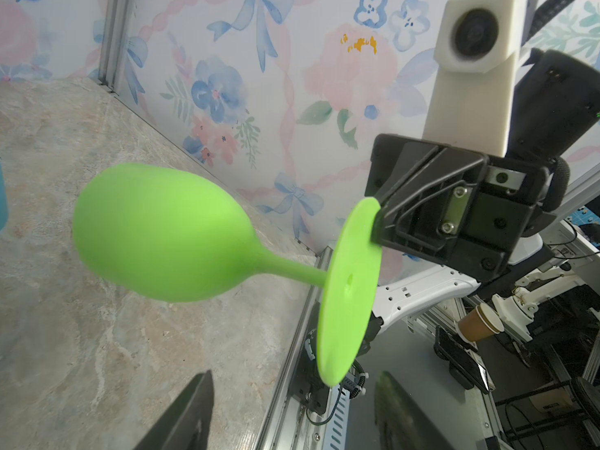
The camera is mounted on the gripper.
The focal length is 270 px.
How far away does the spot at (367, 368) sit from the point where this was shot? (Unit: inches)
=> ~22.3 in.
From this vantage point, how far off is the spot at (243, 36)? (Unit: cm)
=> ~61.0 cm.
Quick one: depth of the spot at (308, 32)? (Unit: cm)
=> ~57.0 cm.
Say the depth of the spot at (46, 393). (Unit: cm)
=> ~28.4 cm.
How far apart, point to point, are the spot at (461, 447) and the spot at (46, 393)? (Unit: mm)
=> ~721 mm.
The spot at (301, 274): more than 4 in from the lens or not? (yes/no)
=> Yes.
